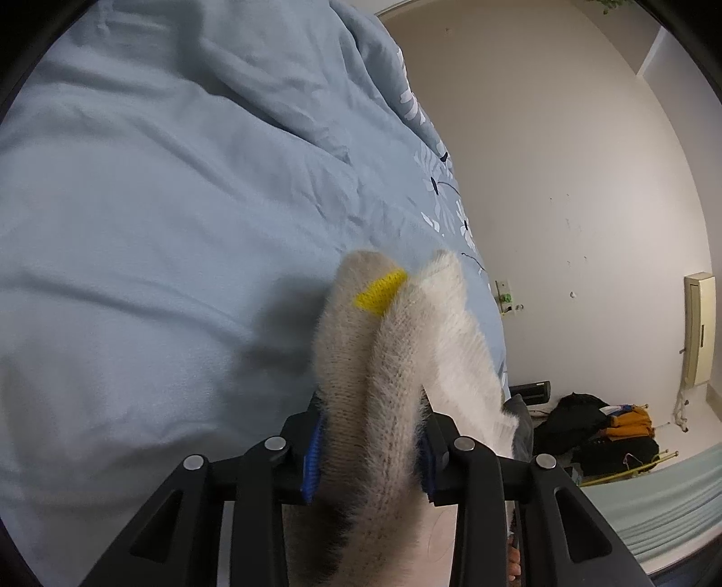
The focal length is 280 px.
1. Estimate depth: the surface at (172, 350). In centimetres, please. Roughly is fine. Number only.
11
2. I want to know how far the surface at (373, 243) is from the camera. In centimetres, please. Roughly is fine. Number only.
23
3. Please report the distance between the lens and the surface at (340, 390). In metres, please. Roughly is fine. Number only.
0.10
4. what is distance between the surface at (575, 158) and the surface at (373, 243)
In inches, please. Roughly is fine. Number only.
76
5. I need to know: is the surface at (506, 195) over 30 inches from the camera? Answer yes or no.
yes
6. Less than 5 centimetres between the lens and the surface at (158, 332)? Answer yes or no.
no
